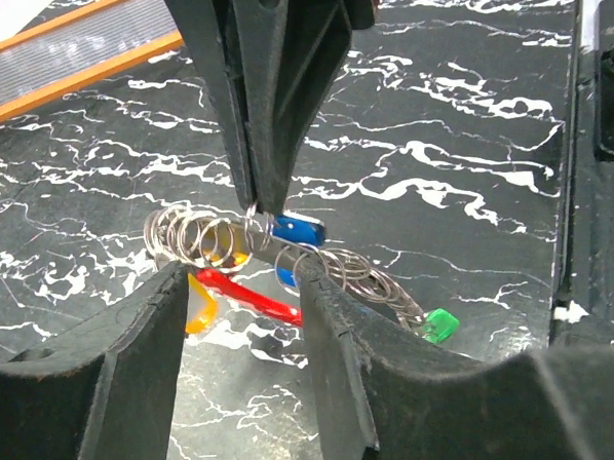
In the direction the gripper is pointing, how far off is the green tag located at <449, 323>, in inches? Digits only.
1.2
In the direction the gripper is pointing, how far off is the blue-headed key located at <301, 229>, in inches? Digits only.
1.0
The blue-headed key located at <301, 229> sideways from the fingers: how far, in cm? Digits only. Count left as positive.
-2.2
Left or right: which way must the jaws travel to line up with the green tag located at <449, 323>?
right
